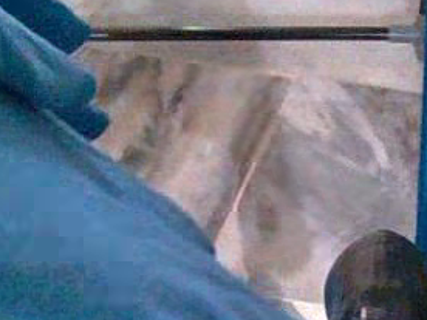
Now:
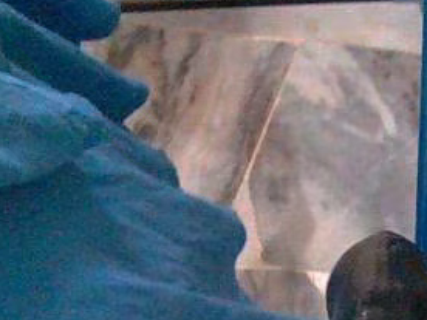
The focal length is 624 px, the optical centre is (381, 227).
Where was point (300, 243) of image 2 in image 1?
[288, 272]
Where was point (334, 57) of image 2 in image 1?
[329, 92]
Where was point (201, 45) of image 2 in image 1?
[197, 76]
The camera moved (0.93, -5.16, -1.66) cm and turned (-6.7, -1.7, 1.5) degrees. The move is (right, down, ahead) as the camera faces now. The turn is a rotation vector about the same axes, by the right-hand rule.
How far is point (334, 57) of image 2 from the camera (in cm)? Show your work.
Same point in image 1: (329, 92)
Lens distortion: small
Corrected for the turn = (329, 92) rotated by (6.7, 1.7, -1.5) degrees = (342, 15)
Disparity in y = 15 − 57 = -42 px
Pixels from centre = 15 − 227 = -212 px
Depth = (focal length × move down − pixels from centre × move ahead) / disparity = (624 × (-5.16) − (-212) × (-1.66)) / (-42) = (-3219.84 − 351.92) / (-42) = -3571.76 / (-42) = 85.0 cm
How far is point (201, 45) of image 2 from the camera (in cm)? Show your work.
Same point in image 1: (197, 76)
Lens distortion: small
Corrected for the turn = (197, 76) rotated by (6.7, 1.7, -1.5) degrees = (206, 3)
Disparity in y = 3 − 45 = -42 px
Pixels from centre = 3 − 227 = -224 px
Depth = (focal length × move down − pixels from centre × move ahead) / disparity = (624 × (-5.16) − (-224) × (-1.66)) / (-42) = (-3219.84 − 371.84) / (-42) = -3591.68 / (-42) = 85.5 cm
